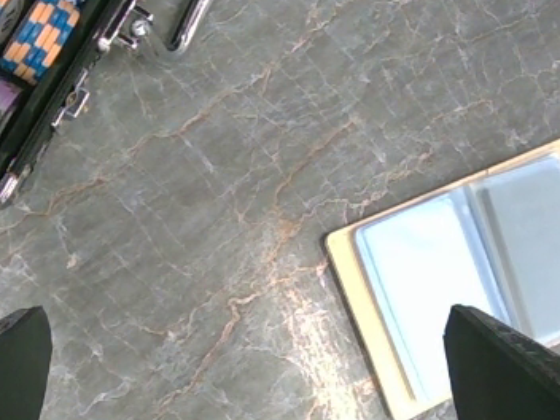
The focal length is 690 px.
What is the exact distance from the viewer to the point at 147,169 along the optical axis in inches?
13.14

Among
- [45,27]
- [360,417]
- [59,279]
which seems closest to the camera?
[45,27]

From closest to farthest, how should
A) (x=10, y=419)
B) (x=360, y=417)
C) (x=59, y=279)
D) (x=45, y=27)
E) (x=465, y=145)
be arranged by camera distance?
(x=10, y=419) → (x=45, y=27) → (x=59, y=279) → (x=360, y=417) → (x=465, y=145)

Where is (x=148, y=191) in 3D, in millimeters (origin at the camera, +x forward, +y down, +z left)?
(333, -9, 64)

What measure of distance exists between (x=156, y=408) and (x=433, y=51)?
23.7 centimetres

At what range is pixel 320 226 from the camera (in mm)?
355

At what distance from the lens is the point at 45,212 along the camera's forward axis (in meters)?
0.319

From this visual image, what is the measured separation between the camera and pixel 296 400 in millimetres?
343

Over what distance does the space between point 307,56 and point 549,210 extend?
0.157 metres

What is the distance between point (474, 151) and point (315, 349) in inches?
5.50

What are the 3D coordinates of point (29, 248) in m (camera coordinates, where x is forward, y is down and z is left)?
(0.315, 0.018, 0.116)

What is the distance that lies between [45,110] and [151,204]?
0.071 meters

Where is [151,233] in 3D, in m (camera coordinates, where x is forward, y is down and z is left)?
(0.331, 0.011, 0.062)

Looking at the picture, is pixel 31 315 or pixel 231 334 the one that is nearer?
pixel 31 315

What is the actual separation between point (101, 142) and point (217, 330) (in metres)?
0.107

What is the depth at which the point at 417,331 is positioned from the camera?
1.168 feet

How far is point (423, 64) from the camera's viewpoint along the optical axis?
0.380 m

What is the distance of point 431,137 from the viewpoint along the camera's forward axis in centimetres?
37.7

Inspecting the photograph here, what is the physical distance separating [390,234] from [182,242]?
107mm

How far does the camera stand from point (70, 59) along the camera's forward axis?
0.957 feet

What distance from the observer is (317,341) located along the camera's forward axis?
34.8 centimetres

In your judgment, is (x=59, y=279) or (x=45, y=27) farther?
(x=59, y=279)

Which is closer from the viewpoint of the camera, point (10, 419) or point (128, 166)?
point (10, 419)
